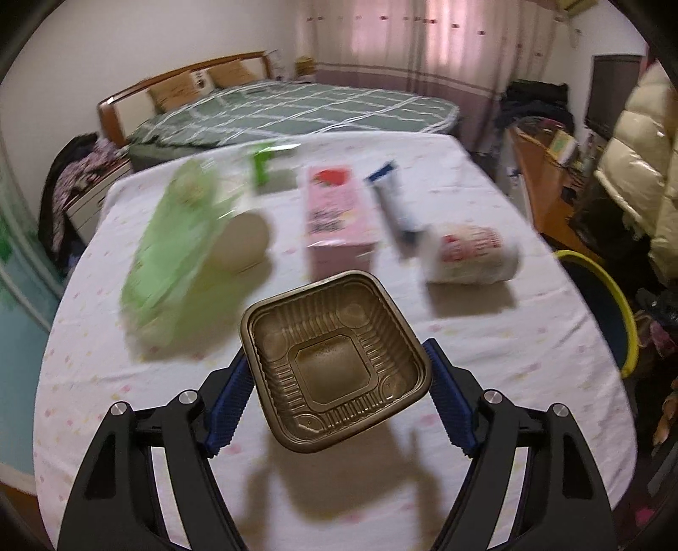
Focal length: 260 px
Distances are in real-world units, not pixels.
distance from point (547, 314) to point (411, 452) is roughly 0.173 metres
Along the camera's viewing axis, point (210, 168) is 0.163 metres out.
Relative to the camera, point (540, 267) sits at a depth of 0.216 metres.
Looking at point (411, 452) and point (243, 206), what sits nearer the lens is point (411, 452).
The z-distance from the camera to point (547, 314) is 0.178 metres.
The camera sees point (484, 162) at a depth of 2.161 metres.
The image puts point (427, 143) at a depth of 0.361 metres.
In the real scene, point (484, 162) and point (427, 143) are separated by 2.460 metres, point to point.
